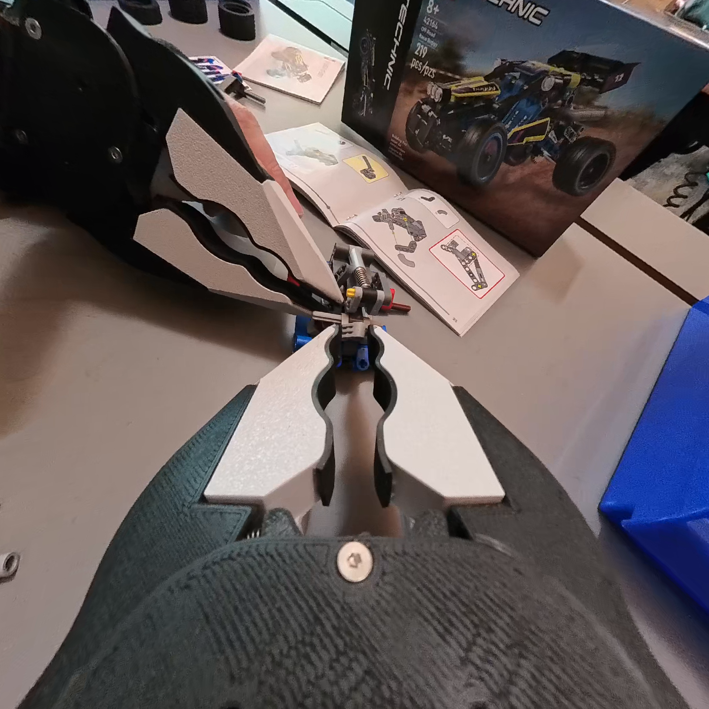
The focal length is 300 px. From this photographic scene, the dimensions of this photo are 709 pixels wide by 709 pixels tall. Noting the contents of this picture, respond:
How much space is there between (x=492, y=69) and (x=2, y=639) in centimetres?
40.1

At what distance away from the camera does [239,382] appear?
6.62 inches

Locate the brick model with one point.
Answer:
(360, 284)

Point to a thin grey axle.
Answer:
(326, 317)

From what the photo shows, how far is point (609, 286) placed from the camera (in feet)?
0.932

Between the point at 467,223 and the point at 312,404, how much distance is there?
0.256 m

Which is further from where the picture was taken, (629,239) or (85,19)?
(629,239)

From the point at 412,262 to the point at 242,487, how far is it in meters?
0.212

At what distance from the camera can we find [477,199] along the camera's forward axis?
280 millimetres

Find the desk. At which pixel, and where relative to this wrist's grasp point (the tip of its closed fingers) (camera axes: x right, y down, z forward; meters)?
(518,383), offset (0.114, 0.035, 0.054)

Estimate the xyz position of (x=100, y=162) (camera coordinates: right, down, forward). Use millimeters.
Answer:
(-110, -84, 129)

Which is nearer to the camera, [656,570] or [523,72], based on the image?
[656,570]

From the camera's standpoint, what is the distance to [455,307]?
0.229 metres

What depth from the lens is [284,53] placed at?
1.247 feet

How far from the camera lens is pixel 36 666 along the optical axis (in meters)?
0.104

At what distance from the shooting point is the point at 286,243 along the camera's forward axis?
13.8 centimetres

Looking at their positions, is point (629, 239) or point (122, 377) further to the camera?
point (629, 239)

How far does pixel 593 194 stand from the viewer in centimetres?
22.5

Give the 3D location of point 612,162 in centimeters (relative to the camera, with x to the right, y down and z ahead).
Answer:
(18.1, -13.5, 20.9)

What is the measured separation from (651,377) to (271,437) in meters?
0.301
